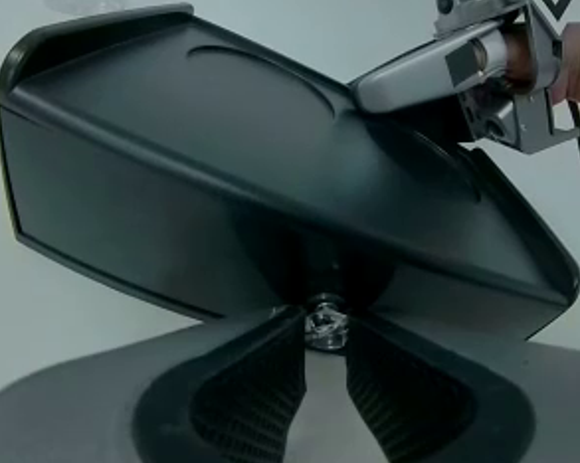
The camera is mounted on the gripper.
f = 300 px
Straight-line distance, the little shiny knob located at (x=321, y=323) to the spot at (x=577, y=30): 25.5 cm.
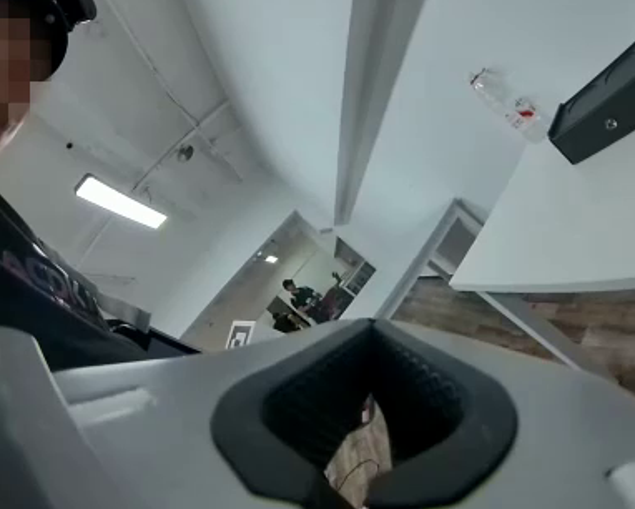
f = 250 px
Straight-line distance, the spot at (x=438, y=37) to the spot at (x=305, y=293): 423.1 cm.
